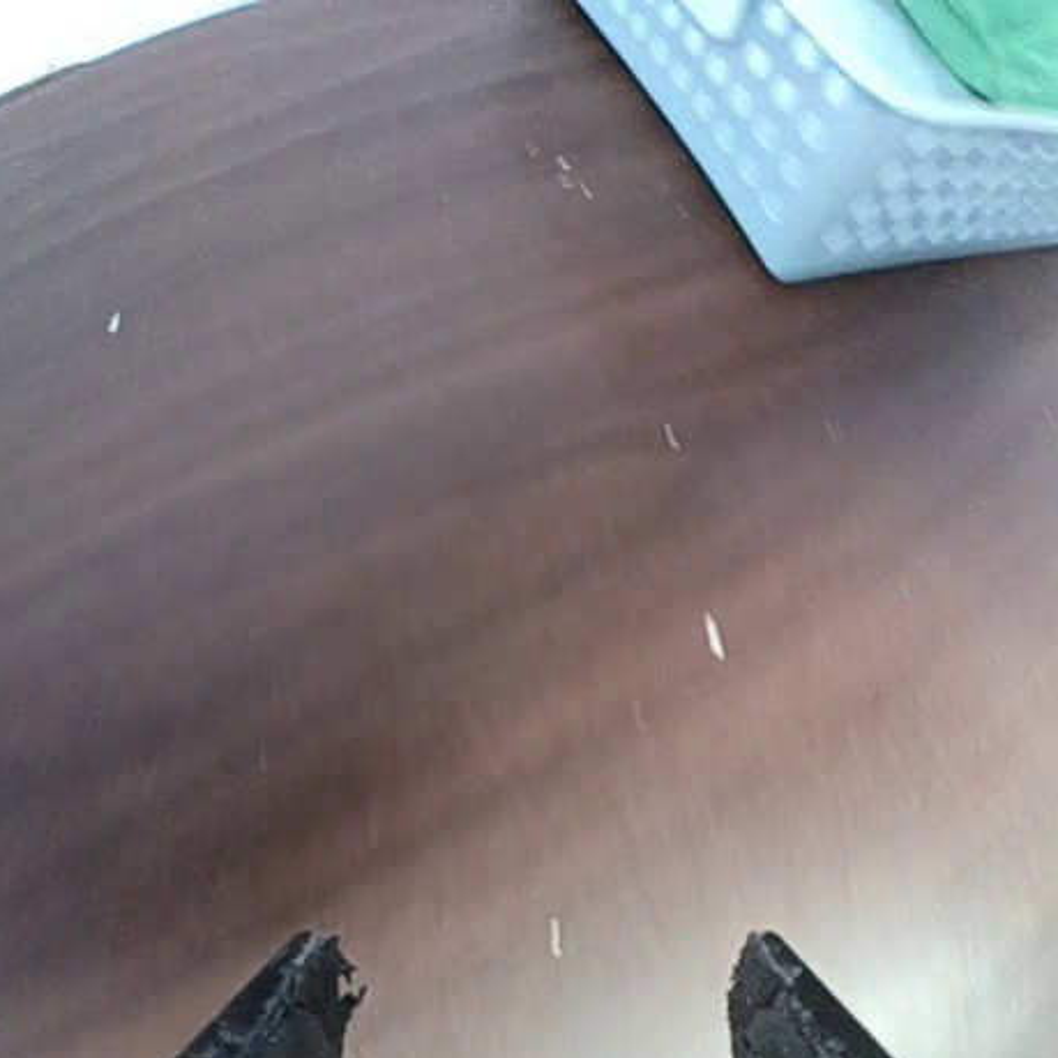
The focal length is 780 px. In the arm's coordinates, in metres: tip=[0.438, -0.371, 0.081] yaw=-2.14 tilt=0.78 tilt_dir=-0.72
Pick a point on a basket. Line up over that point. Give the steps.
Basket: at (854, 160)
Spot straight below the gripper: (488, 926)
Offset right in the picture: about 0.083 m
Offset up in the picture: about 0.173 m
Picture right, in the arm's axes = (cos(yaw), sin(yaw)) = (cos(-2.14), sin(-2.14)) = (-0.539, -0.842)
Picture up, in the arm's axes = (-sin(yaw), cos(yaw)) = (0.842, -0.539)
Move = offset right * picture right + offset up * picture up = 0.083 * (-0.539, -0.842) + 0.173 * (0.842, -0.539) = (0.101, -0.163) m
Target = tip + move = (0.438, -0.371) + (0.101, -0.163) = (0.539, -0.534) m
Length of the move = sqrt(0.101^2 + (-0.163)^2) = 0.192 m
Lined up already (within 0.02 m)? 0.192 >= 0.02, so no
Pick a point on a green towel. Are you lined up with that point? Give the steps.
Green towel: at (1047, 56)
Spot straight below the gripper: (488, 926)
Offset right in the picture: about 0.236 m
Offset up in the picture: about 0.320 m
Picture right, in the arm's axes = (cos(yaw), sin(yaw)) = (cos(-2.14), sin(-2.14)) = (-0.539, -0.842)
Picture up, in the arm's axes = (-sin(yaw), cos(yaw)) = (0.842, -0.539)
Move = offset right * picture right + offset up * picture up = 0.236 * (-0.539, -0.842) + 0.320 * (0.842, -0.539) = (0.142, -0.371) m
Target = tip + move = (0.438, -0.371) + (0.142, -0.371) = (0.580, -0.742) m
Length of the move = sqrt(0.142^2 + (-0.371)^2) = 0.397 m
Lined up (within 0.02 m)? 0.397 >= 0.02, so no
